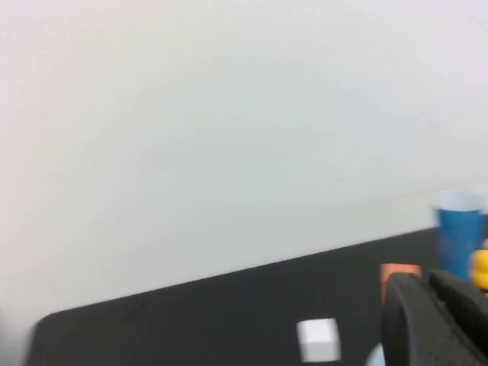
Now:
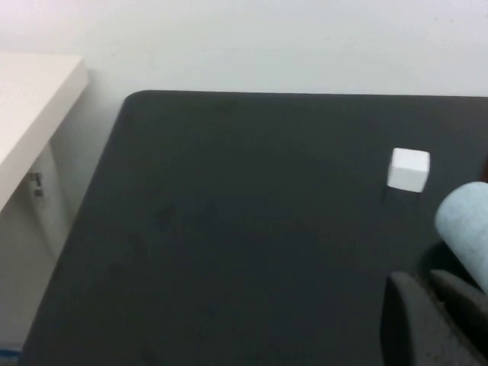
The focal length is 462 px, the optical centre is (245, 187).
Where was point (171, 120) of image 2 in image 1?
[82, 344]
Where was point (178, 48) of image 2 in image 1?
[78, 266]
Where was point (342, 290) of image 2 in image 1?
out of view
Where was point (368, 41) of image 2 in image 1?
[255, 221]
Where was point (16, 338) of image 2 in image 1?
out of view
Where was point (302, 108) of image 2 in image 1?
[211, 295]
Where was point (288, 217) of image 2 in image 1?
out of view
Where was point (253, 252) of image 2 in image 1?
out of view
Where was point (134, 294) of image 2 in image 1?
out of view
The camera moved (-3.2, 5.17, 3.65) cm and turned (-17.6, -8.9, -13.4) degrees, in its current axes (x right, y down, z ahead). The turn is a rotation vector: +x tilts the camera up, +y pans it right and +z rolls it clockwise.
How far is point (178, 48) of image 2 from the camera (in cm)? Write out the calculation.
Same point in image 1: (78, 266)
Lens distortion: small
With the camera's turn undone = (78, 266) rotated by (17.6, 8.9, 13.4) degrees = (158, 92)
Parallax in y = 92 - 48 = 44 px
Pixels from centre = 92 - 187 = -95 px
Depth = (focal length · move down - pixels from centre · move ahead) / parallax = (462 · 5.17 - (-95) · 3.65) / 44 = (2388.54 - (-346.75)) / 44 = 2735.29 / 44 = 62.2 cm
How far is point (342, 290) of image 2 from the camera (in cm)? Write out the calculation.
Same point in image 1: out of view, so can't triangulate
Depth by eye ≈ 38.3 cm
